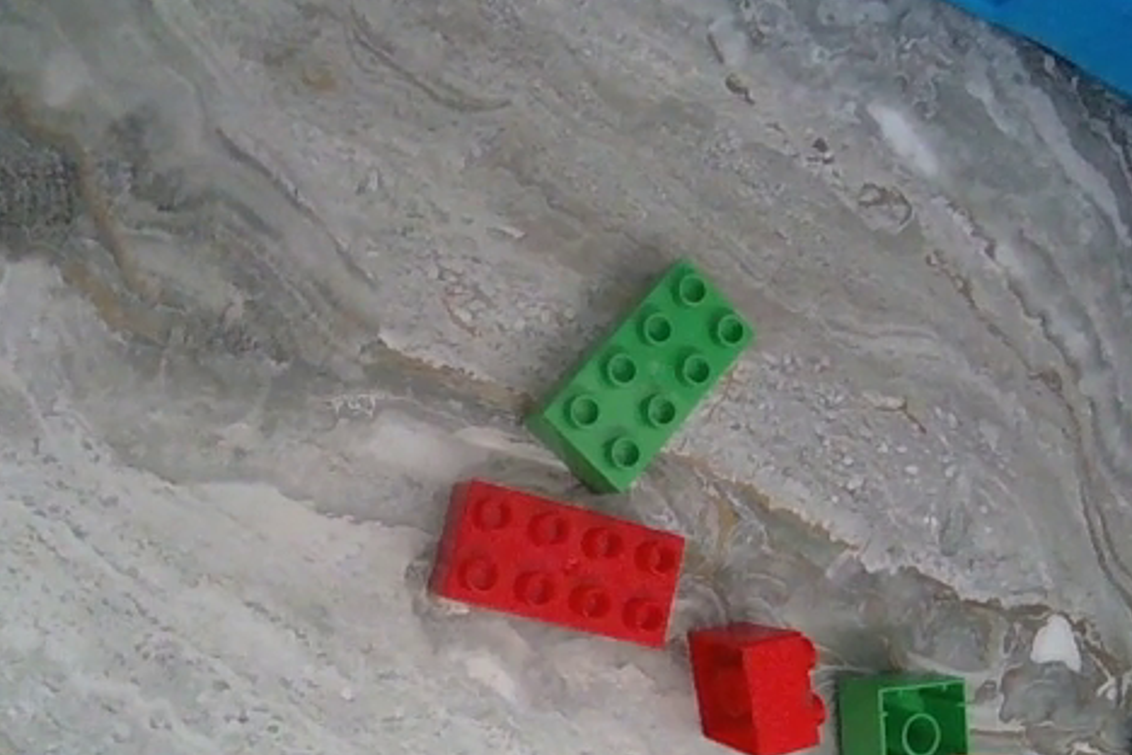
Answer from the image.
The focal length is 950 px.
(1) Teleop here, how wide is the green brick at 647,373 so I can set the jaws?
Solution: About 3.1 centimetres
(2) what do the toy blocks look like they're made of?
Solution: they look like they're made of hard, molded plastic.
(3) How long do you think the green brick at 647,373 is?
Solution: About 6.6 centimetres
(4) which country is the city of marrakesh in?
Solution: morocco
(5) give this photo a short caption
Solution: toy bricks scattered on a marbled surface
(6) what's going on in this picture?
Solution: a few red and green toy building bricks are lying on a grey, marble-patterned surface, with a bit of something blue in the top right corner.
